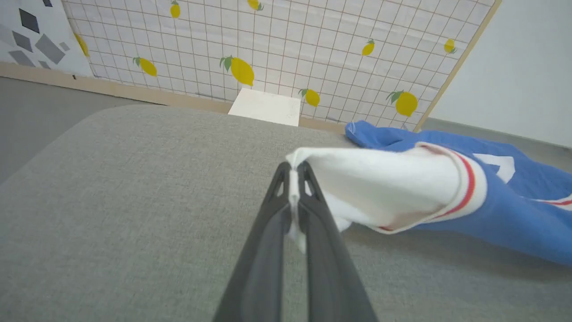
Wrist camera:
- Work out how much farther the spot @ (x=266, y=107) lies from the camera than point (x=55, y=243) does. Answer in a sentence.
- Taking point (x=55, y=243) as the reference, the spot @ (x=266, y=107) is farther away by 50.5 cm.
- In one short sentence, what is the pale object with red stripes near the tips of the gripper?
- It appears to be a piece of white cloth with red stripes along its edge.
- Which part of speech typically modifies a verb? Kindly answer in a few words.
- An adverb.
- Depth reading at the lemon-patterned grid panel @ (x=277, y=44)? Answer in a sentence.
- Seen from the camera, the lemon-patterned grid panel @ (x=277, y=44) lies at a depth of 62.0 cm.
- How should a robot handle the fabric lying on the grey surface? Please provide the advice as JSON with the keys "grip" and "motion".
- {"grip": "pinch an edge gently but firmly", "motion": "lift slowly and avoid snagging or dragging"}
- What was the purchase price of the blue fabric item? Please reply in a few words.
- The photo cannot show that.
